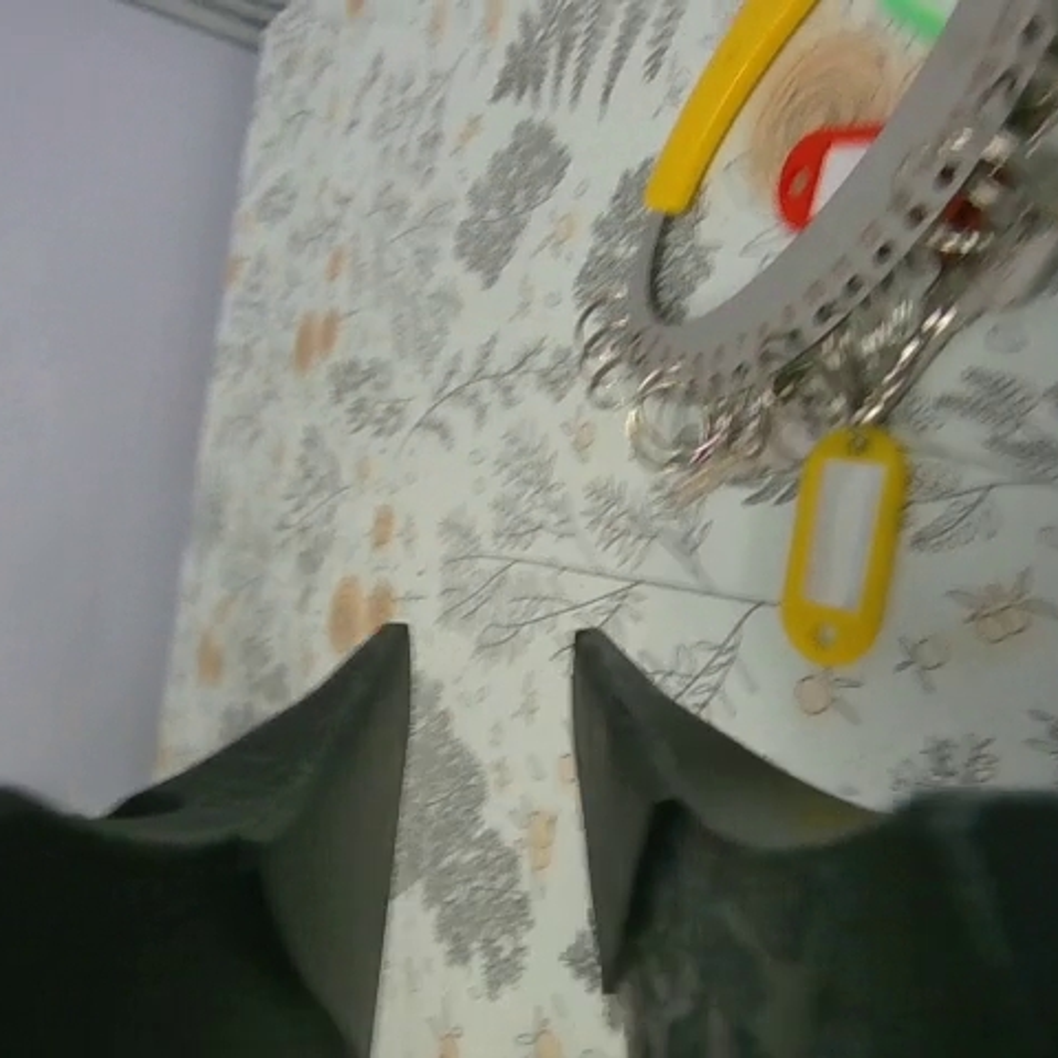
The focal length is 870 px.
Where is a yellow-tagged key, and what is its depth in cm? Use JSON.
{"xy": [851, 474], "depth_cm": 17.3}
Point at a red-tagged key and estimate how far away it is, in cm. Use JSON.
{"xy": [827, 155], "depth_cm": 18.3}
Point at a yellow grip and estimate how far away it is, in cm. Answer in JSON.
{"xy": [699, 120], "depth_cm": 21.7}
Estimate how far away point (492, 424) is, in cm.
30.4
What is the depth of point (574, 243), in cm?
27.2
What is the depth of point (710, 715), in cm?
20.3
